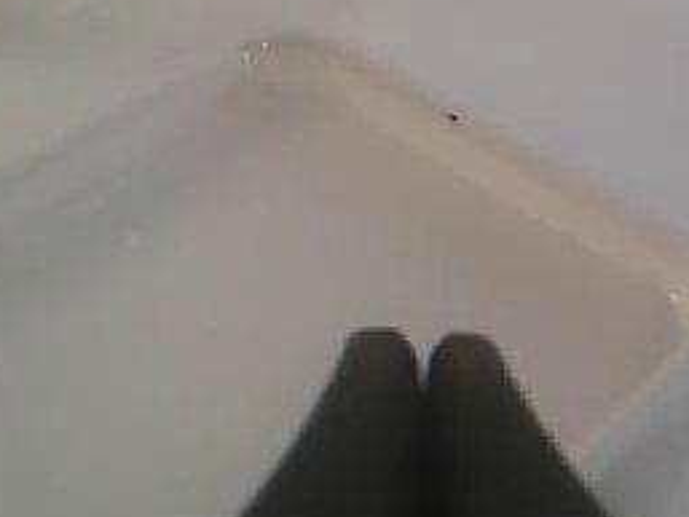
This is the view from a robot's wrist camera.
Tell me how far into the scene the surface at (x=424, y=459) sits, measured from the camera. 9.8cm.
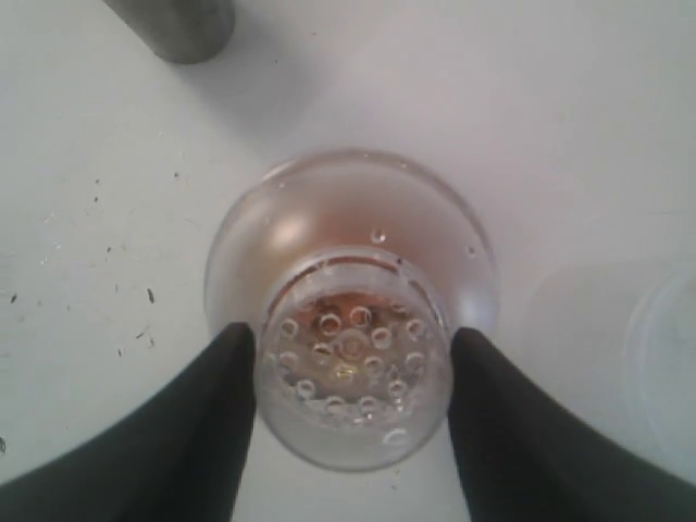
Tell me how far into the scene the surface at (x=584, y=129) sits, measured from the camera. 34.5cm.
